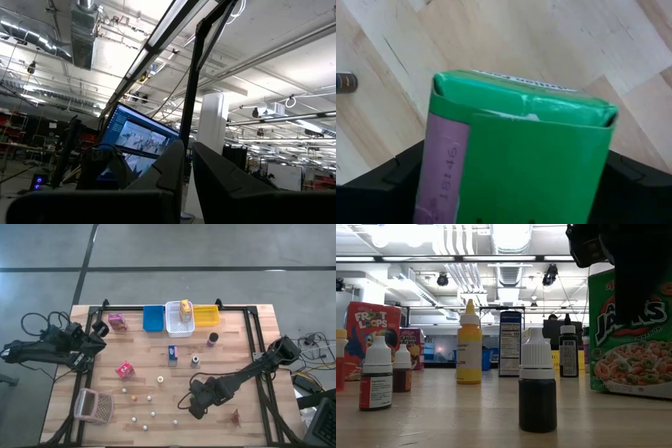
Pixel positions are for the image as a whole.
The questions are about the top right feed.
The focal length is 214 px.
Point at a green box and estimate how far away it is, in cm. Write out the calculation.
Pixel: (519, 151)
Edges: (425, 144), (602, 169)
Apparent span = √((602 − 425)² + (169 − 144)²) = 179 px
Actual span ≈ 4.9 cm
Distance = focal length × actual span / apparent span = 214 × 4.9 / 179 = 5.9 cm
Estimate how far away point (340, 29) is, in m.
0.184
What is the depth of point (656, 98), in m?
0.149
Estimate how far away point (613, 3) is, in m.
0.148
